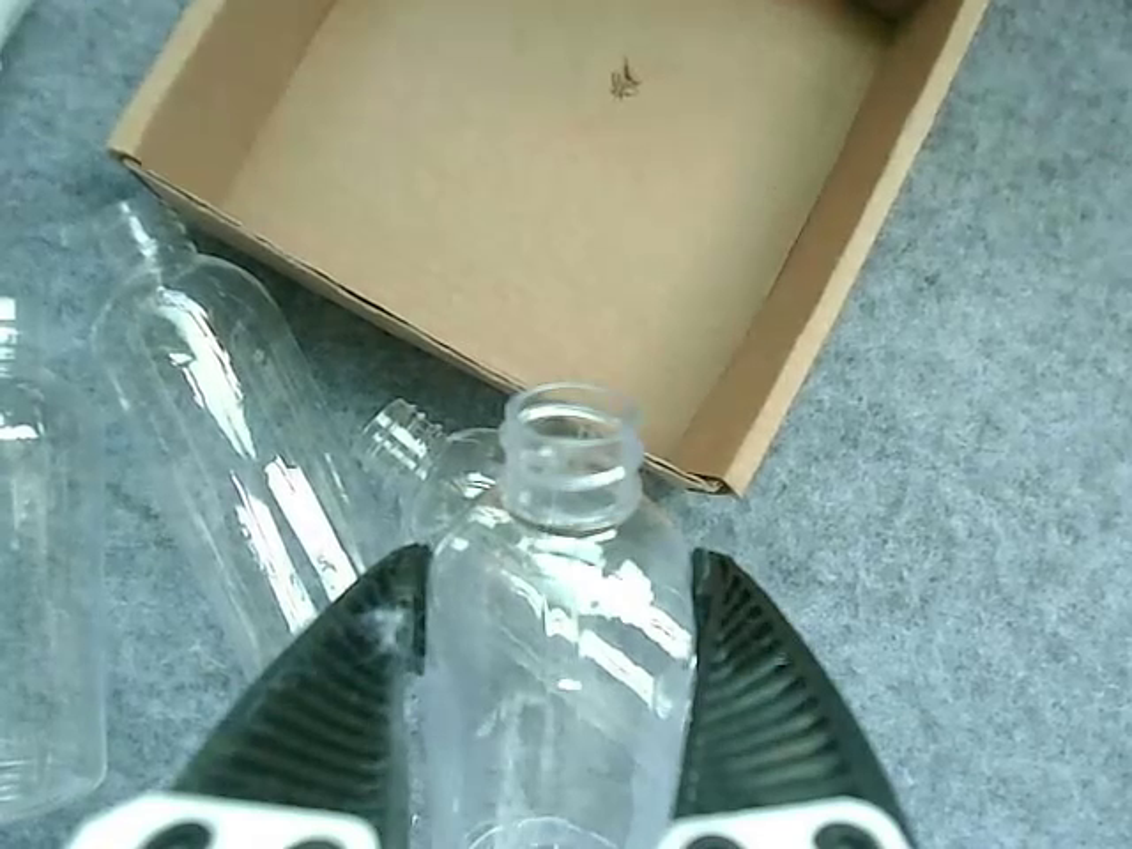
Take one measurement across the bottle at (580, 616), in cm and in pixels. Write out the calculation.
Real span ≈ 3.8 cm
Endpoints: (428, 616), (692, 616)
Apparent span = 692 - 428 = 264 px
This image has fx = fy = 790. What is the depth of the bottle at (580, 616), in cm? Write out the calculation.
Distance = focal length * real span / apparent span = 790 * 3.8 / 264 = 11.4 cm
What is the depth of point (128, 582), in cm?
19.6
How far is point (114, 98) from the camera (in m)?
0.20
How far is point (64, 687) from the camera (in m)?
0.19
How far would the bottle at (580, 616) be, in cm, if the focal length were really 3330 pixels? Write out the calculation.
Distance = focal length * real span / apparent span = 3330 * 3.8 / 264 = 47.9 cm
